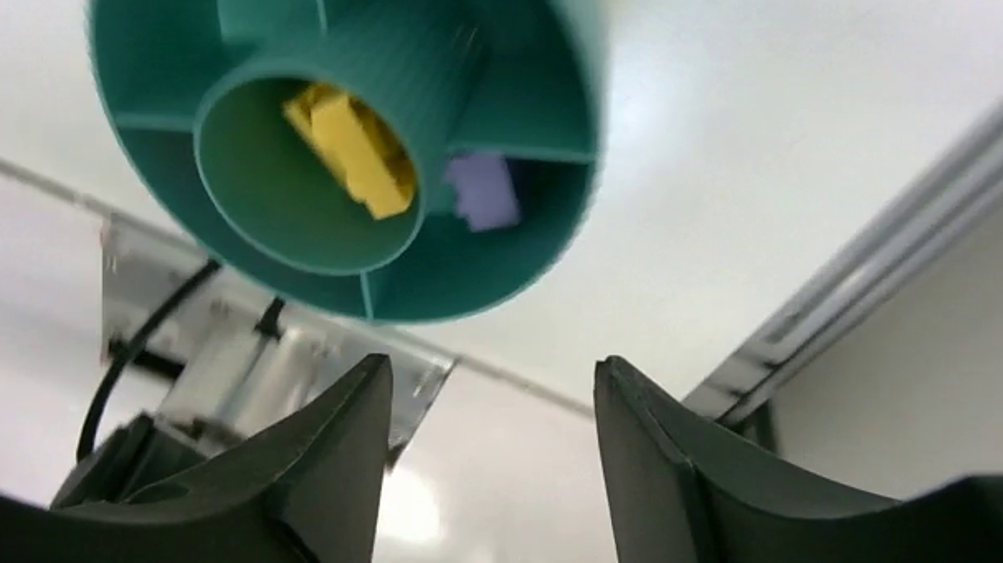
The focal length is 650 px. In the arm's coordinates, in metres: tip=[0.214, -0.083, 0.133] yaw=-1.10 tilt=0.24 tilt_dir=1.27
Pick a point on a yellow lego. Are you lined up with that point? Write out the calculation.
Yellow lego: pixel (352, 151)
Spot straight below the gripper: (559, 92)
Gap right in the picture ≈ -0.039 m
Gap up in the picture ≈ 0.036 m (measured parallel to the ground, though from here the point appears below the landing spot)
Picture right, in the arm's axes = (cos(yaw), sin(yaw)) = (cos(-1.10), sin(-1.10)) = (0.454, -0.891)
Picture up, in the arm's axes = (-sin(yaw), cos(yaw)) = (0.891, 0.454)
Move = gap right × picture right + gap up × picture up = -0.039 × (0.454, -0.891) + 0.036 × (0.891, 0.454) = (0.014, 0.051) m
New position = tip + move = (0.214, -0.083) + (0.014, 0.051) = (0.228, -0.032) m
Length of the move = √(0.014² + 0.051²) = 0.053 m
Lined up (within 0.02 m)? 0.053 ≥ 0.02, so no
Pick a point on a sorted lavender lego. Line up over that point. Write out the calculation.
Sorted lavender lego: pixel (484, 189)
Spot straight below the gripper: (559, 92)
Gap right in the picture ≈ -0.020 m
Gap up in the picture ≈ -0.011 m
Picture right, in the arm's axes = (cos(yaw), sin(yaw)) = (cos(-1.10), sin(-1.10)) = (0.454, -0.891)
Picture up, in the arm's axes = (-sin(yaw), cos(yaw)) = (0.891, 0.454)
Move = gap right × picture right + gap up × picture up = -0.020 × (0.454, -0.891) + (-0.011) × (0.891, 0.454) = (-0.019, 0.013) m
New position = tip + move = (0.214, -0.083) + (-0.019, 0.013) = (0.195, -0.070) m
Length of the move = √((-0.019)² + 0.013²) = 0.023 m
Lined up before the move (within 0.02 m)? 0.023 ≥ 0.02, so no
